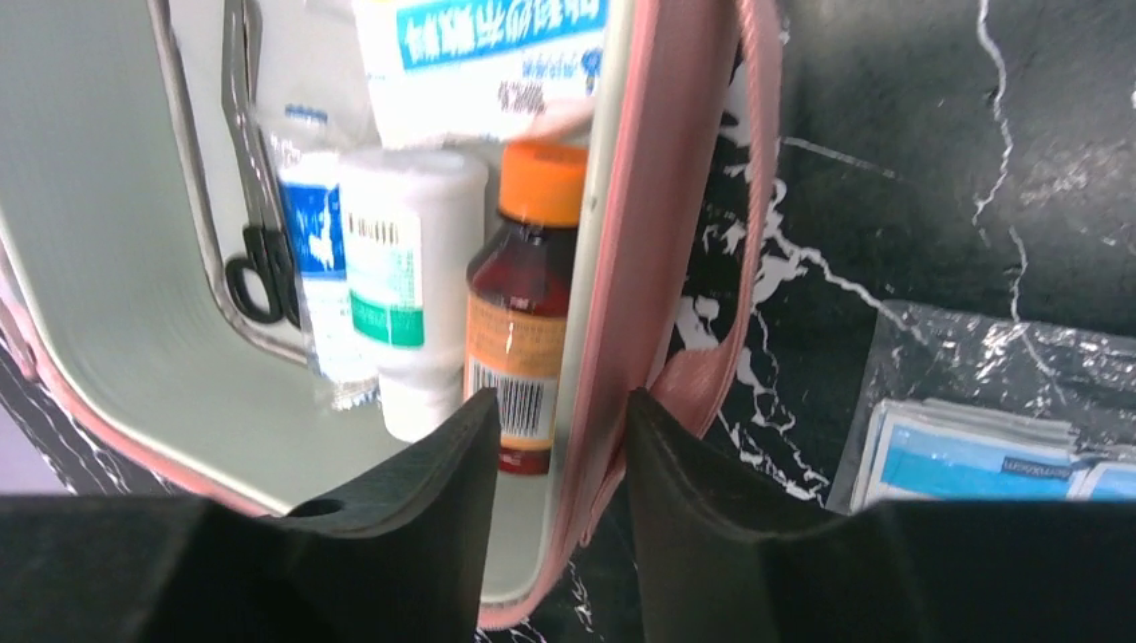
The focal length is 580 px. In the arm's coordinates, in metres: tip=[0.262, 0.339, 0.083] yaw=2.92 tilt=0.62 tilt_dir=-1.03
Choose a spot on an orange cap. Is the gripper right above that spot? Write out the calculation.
Orange cap: pixel (541, 166)
Going straight down, the gripper lands at: (567, 366)
Gap right in the image ≈ -0.010 m
Gap up in the image ≈ 0.054 m
Image right, in the arm's axes = (cos(yaw), sin(yaw)) = (cos(2.92), sin(2.92)) = (-0.976, 0.220)
Image up, in the arm's axes = (-sin(yaw), cos(yaw)) = (-0.220, -0.976)
Move = gap right × image right + gap up × image up = -0.010 × (-0.976, 0.220) + 0.054 × (-0.220, -0.976) = (-0.002, -0.055) m
Goal = tip + move = (0.262, 0.339) + (-0.002, -0.055) = (0.260, 0.284) m
Distance to move = √((-0.002)² + (-0.055)²) = 0.055 m
Lined up (within 0.02 m)? 0.055 ≥ 0.02, so no
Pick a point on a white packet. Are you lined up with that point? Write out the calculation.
White packet: pixel (482, 66)
Going straight down, the gripper lands at: (567, 366)
Gap right in the image ≈ -0.034 m
Gap up in the image ≈ 0.077 m
Image right, in the arm's axes = (cos(yaw), sin(yaw)) = (cos(2.92), sin(2.92)) = (-0.976, 0.220)
Image up, in the arm's axes = (-sin(yaw), cos(yaw)) = (-0.220, -0.976)
Move = gap right × image right + gap up × image up = -0.034 × (-0.976, 0.220) + 0.077 × (-0.220, -0.976) = (0.016, -0.083) m
Goal = tip + move = (0.262, 0.339) + (0.016, -0.083) = (0.278, 0.256) m
Distance to move = √(0.016² + (-0.083)²) = 0.085 m
Lined up (within 0.02 m)? 0.085 ≥ 0.02, so no
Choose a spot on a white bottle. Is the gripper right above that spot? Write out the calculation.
White bottle: pixel (411, 190)
Going straight down, the gripper lands at: (567, 366)
Gap right in the image ≈ -0.048 m
Gap up in the image ≈ 0.046 m
Image right, in the arm's axes = (cos(yaw), sin(yaw)) = (cos(2.92), sin(2.92)) = (-0.976, 0.220)
Image up, in the arm's axes = (-sin(yaw), cos(yaw)) = (-0.220, -0.976)
Move = gap right × image right + gap up × image up = -0.048 × (-0.976, 0.220) + 0.046 × (-0.220, -0.976) = (0.037, -0.055) m
Goal = tip + move = (0.262, 0.339) + (0.037, -0.055) = (0.299, 0.284) m
Distance to move = √(0.037² + (-0.055)²) = 0.066 m
Lined up (within 0.02 m)? 0.066 ≥ 0.02, so no
